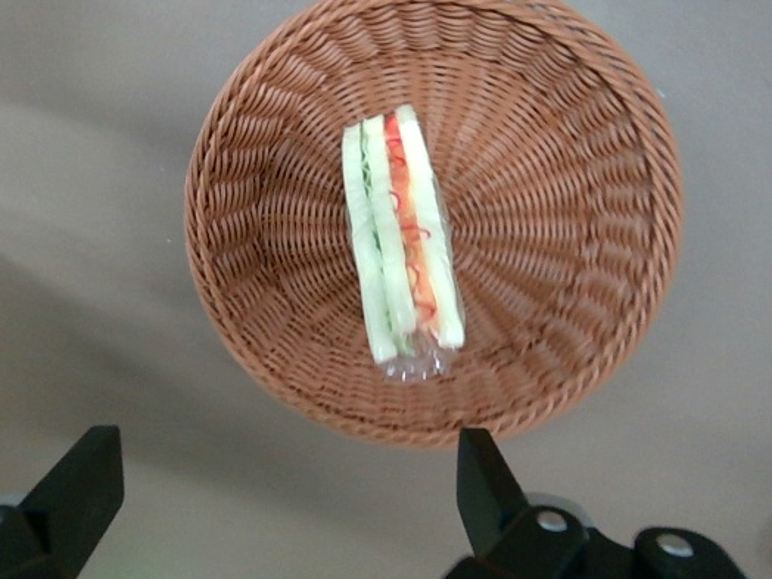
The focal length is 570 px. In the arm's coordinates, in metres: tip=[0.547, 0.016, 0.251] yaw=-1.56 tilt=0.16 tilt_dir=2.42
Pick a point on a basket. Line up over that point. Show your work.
Basket: pixel (260, 186)
Going straight down, the gripper lands at: (353, 233)
Gap right in the picture: about -0.064 m
Gap up in the picture: about 0.032 m
Picture right, in the arm's axes = (cos(yaw), sin(yaw)) = (cos(-1.56), sin(-1.56)) = (0.011, -1.000)
Picture up, in the arm's axes = (-sin(yaw), cos(yaw)) = (1.000, 0.011)
Move = gap right * picture right + gap up * picture up = -0.064 * (0.011, -1.000) + 0.032 * (1.000, 0.011) = (0.031, 0.064) m
Target = tip + move = (0.547, 0.016) + (0.031, 0.064) = (0.578, 0.080) m
Length of the move = sqrt(0.031^2 + 0.064^2) = 0.071 m
Already lined up (within 0.02 m)? 0.071 >= 0.02, so no
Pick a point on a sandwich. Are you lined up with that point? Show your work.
Sandwich: pixel (401, 242)
Going straight down, the gripper lands at: (353, 233)
Gap right in the picture: about 0.031 m
Gap up in the picture: about 0.017 m
Picture right, in the arm's axes = (cos(yaw), sin(yaw)) = (cos(-1.56), sin(-1.56)) = (0.011, -1.000)
Picture up, in the arm's axes = (-sin(yaw), cos(yaw)) = (1.000, 0.011)
Move = gap right * picture right + gap up * picture up = 0.031 * (0.011, -1.000) + 0.017 * (1.000, 0.011) = (0.017, -0.031) m
Target = tip + move = (0.547, 0.016) + (0.017, -0.031) = (0.564, -0.015) m
Length of the move = sqrt(0.017^2 + (-0.031)^2) = 0.035 m
Lined up (within 0.02 m)? 0.035 >= 0.02, so no
